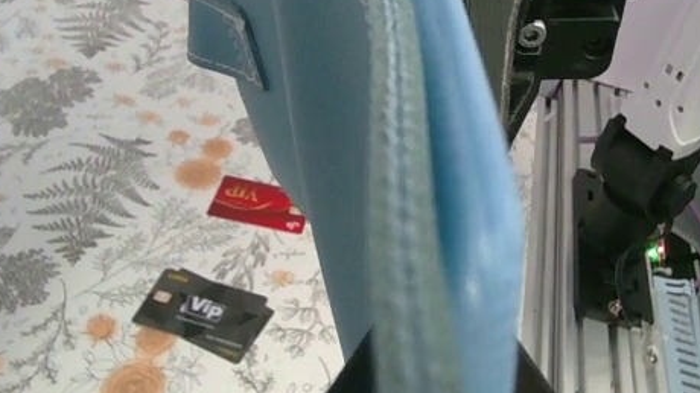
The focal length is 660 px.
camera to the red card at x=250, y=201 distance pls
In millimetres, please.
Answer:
599 millimetres
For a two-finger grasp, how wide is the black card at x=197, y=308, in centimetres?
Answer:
4.9 centimetres
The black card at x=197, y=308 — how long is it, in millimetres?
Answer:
89 millimetres
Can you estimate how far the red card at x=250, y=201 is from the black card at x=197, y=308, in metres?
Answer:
0.122 metres
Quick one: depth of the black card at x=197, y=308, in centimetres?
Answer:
50.0 centimetres
